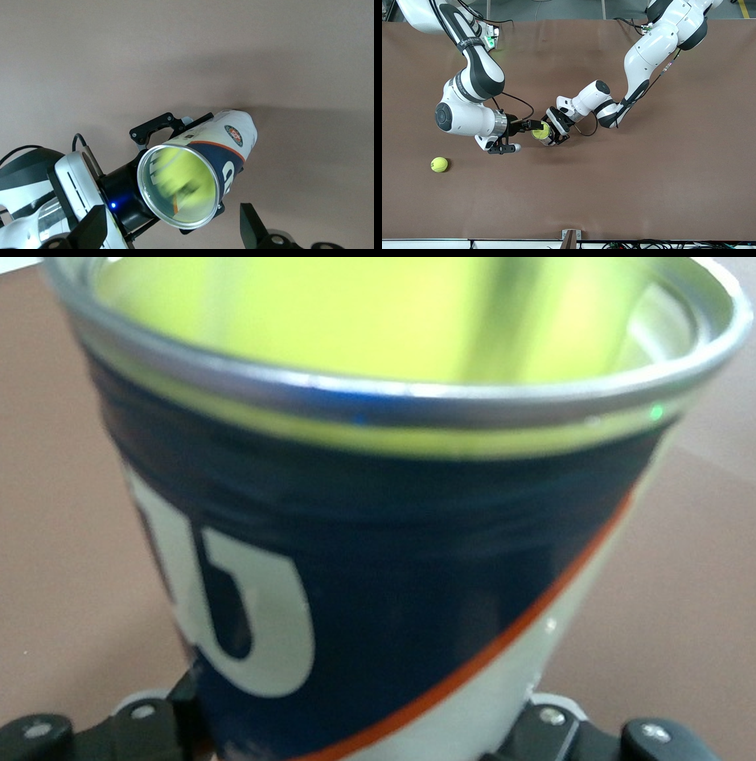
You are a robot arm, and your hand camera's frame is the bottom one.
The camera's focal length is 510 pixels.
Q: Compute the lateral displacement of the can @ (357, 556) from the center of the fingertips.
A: 0.6 centimetres to the right
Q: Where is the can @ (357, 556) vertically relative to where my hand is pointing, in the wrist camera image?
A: 5.9 centimetres up
